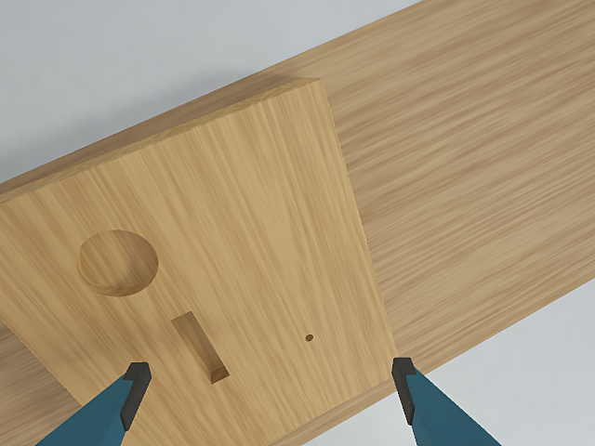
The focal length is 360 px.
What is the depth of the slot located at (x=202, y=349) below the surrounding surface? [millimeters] 8
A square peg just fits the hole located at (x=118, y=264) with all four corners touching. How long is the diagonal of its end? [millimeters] 31
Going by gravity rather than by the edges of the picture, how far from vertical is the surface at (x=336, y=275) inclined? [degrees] 90
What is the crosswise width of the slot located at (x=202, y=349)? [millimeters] 10
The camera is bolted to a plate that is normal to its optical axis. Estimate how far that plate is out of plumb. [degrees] 62
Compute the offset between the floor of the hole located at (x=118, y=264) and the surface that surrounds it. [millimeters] 7
